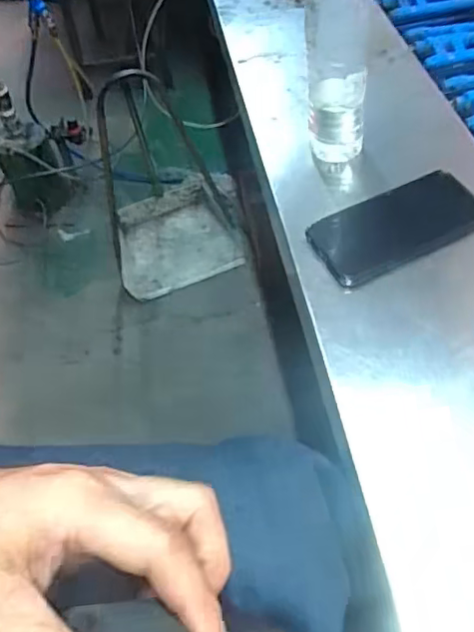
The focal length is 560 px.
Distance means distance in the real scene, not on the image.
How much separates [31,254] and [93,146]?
0.39 meters

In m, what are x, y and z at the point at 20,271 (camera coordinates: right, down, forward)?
(-0.650, -0.144, 1.777)

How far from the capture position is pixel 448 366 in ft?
1.45

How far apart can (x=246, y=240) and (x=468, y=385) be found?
1.23 m

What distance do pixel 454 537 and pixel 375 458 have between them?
70 millimetres

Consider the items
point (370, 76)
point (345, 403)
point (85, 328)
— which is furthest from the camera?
point (85, 328)

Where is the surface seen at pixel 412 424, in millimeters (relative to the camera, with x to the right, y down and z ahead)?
(131, 80, 422)

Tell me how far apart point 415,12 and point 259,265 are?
2.553 ft

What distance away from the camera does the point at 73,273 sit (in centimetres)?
171.3

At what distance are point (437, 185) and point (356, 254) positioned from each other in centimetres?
13.1

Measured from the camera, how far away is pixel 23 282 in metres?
1.75

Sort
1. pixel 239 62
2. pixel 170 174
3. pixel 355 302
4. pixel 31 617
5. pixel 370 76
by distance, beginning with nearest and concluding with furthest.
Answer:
pixel 31 617
pixel 355 302
pixel 370 76
pixel 239 62
pixel 170 174

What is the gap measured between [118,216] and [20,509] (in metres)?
1.56

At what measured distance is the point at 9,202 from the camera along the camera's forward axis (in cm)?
182.6

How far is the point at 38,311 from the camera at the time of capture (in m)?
1.68

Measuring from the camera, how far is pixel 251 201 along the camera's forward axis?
4.890 feet

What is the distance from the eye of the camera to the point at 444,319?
468 mm

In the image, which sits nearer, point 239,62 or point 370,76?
point 370,76

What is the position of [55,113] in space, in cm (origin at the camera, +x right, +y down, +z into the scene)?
(-57.3, -64.5, 178.6)

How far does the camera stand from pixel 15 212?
1822mm

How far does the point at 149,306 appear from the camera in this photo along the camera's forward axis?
1.56 meters

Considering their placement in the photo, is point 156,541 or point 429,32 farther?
point 429,32

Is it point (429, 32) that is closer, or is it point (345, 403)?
point (345, 403)
